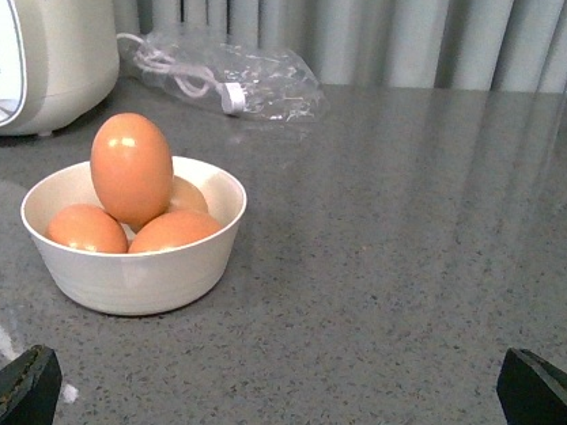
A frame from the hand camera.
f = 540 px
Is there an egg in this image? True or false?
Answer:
True.
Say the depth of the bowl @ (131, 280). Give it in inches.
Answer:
9.7
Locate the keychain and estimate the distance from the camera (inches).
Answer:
Not visible.
